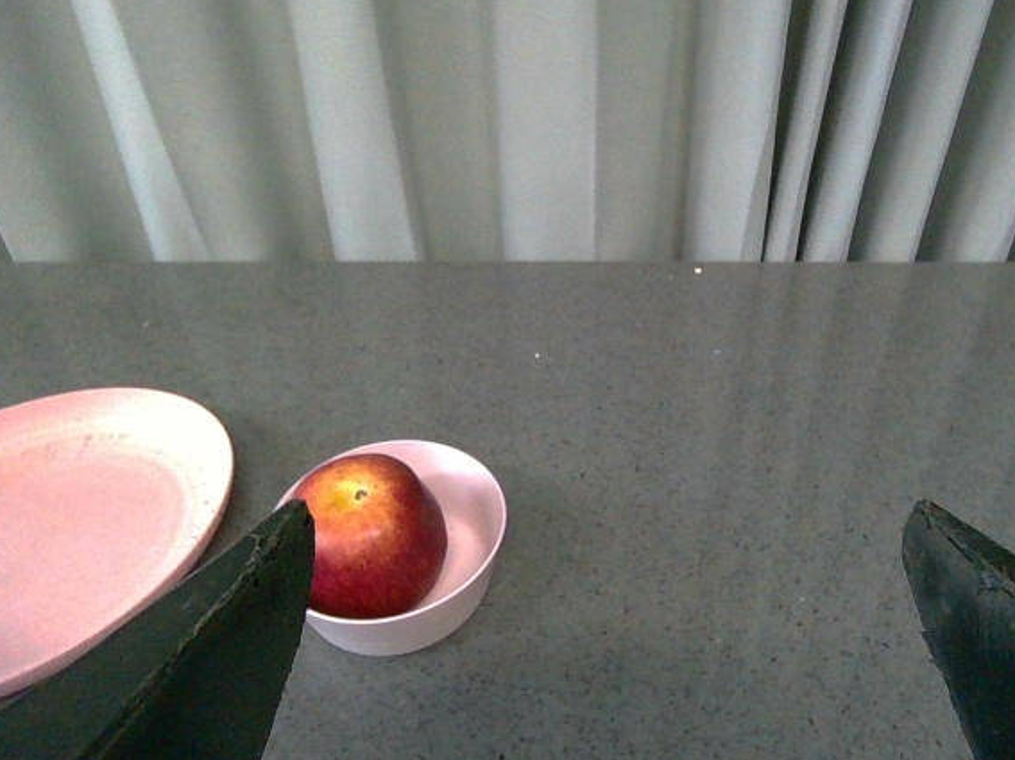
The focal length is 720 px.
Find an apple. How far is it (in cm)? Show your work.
Location: (380, 530)
Edges: (361, 455), (385, 616)
Size in the image = sqrt((385 - 361)^2 + (616 - 455)^2) = 163 px
True size ≈ 7.8 cm
Depth = focal length * true size / size in the image = 720 * 7.8 / 163 = 34.5 cm
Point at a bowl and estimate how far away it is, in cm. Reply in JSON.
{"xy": [468, 494], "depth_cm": 40.2}
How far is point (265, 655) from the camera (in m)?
0.086
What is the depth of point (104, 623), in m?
0.335
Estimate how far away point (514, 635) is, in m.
0.354
